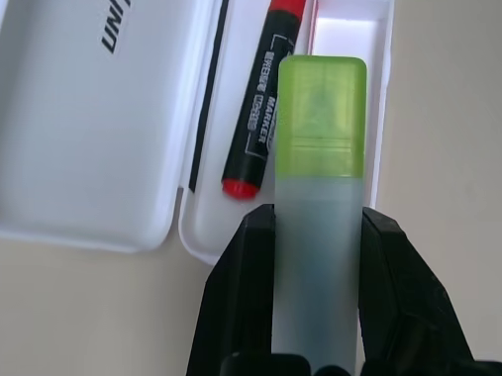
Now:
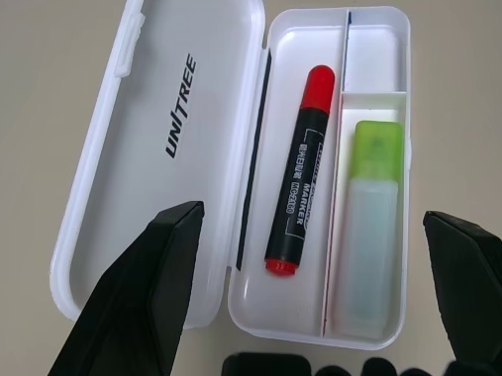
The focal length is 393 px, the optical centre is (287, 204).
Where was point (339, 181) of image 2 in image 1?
hidden
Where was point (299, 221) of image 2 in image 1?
[261, 139]
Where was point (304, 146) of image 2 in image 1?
[270, 55]
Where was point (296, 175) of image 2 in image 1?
[260, 87]
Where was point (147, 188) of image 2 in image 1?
[76, 84]
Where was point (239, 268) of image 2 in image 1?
[192, 189]
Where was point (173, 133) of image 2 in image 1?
[112, 21]
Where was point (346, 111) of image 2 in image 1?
[320, 17]
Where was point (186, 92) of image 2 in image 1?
out of view
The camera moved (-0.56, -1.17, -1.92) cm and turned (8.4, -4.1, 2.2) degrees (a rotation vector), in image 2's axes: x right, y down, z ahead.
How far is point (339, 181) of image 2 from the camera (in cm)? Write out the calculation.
Match in image 1: hidden, so can't triangulate
Estimated depth ≈ 21.9 cm
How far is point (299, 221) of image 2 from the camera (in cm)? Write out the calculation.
Match in image 1: (261, 139)
Lens distortion: small
Without the rotation = (261, 139) rotated by (-8.4, 4.1, -2.2) degrees = (288, 198)
Disparity in y = 198 - 221 = -23 px
Pixels from centre = 198 - 204 = -6 px
Depth = (focal length * move down - pixels from centre * move ahead) / disparity = (393 * (-1.17) - (-6) * (-1.92)) / (-23) = (-459.81 - 11.52) / (-23) = -471.33 / (-23) = 20.5 cm
